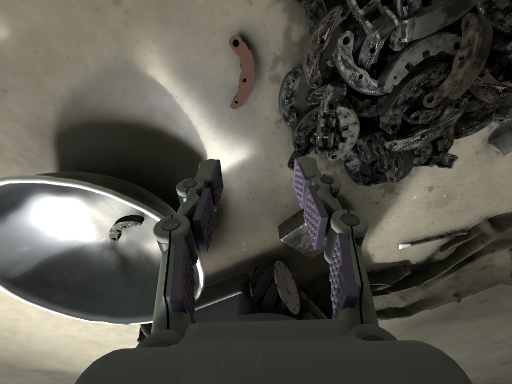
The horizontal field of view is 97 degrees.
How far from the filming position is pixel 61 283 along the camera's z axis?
443 millimetres

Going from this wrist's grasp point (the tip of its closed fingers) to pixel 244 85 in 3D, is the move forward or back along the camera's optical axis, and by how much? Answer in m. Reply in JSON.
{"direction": "forward", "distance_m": 0.155}

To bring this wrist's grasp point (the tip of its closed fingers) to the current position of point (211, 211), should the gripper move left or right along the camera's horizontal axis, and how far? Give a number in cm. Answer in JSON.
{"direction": "left", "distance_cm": 2.5}

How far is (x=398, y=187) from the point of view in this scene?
16.26 inches

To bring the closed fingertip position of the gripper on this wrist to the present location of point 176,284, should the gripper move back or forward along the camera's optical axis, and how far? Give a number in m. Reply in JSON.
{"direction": "back", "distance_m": 0.067}

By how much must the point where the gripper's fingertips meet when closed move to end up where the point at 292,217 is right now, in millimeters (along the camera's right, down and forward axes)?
(70, 54, 303)

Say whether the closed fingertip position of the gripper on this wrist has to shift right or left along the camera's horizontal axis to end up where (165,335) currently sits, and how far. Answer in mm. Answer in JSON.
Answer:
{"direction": "left", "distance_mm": 25}

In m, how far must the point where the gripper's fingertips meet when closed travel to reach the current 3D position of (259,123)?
0.224

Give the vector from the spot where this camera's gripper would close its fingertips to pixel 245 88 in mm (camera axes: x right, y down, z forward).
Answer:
(-15, -133, 157)

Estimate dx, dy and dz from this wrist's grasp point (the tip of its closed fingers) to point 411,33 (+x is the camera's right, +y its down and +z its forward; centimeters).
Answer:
(14.5, -14.6, 7.2)

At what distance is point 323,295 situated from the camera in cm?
60.6

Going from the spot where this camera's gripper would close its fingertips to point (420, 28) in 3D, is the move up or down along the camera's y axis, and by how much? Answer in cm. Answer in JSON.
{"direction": "up", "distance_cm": 14.6}

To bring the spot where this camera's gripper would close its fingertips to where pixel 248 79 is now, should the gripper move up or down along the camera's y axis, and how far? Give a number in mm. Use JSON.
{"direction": "up", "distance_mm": 142}

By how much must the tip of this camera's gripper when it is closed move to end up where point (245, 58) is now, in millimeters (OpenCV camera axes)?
(-14, -161, 137)

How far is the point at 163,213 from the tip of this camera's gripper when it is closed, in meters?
0.219

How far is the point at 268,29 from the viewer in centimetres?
27.4

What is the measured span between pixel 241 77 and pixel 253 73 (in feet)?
0.053

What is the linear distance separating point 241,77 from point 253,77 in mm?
15

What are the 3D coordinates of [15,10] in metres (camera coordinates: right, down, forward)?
(-0.277, -0.209, 0.260)

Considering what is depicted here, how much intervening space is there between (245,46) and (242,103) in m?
0.066
